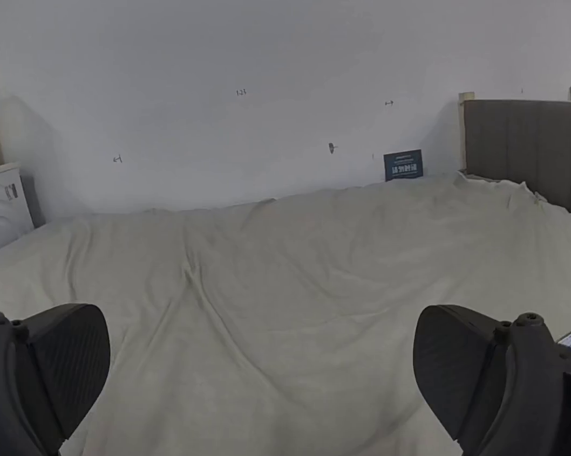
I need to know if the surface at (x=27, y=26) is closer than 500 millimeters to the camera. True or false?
False.
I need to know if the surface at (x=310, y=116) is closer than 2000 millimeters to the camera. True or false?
True.
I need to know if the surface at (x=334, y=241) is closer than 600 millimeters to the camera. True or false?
False.
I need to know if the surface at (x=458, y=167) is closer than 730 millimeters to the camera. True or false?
False.
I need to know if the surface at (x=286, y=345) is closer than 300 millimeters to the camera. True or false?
False.
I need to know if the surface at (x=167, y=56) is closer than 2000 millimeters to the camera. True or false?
True.
